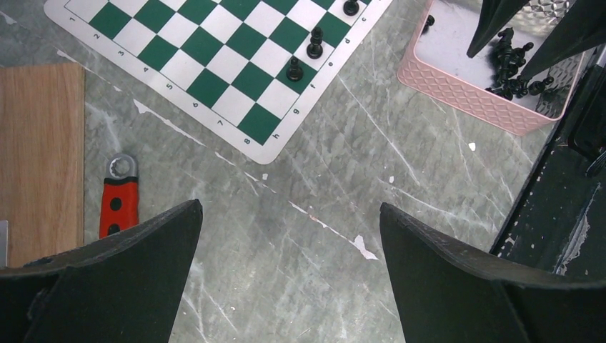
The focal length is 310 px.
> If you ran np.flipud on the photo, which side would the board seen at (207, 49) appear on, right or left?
left
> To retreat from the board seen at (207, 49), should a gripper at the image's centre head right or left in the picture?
right
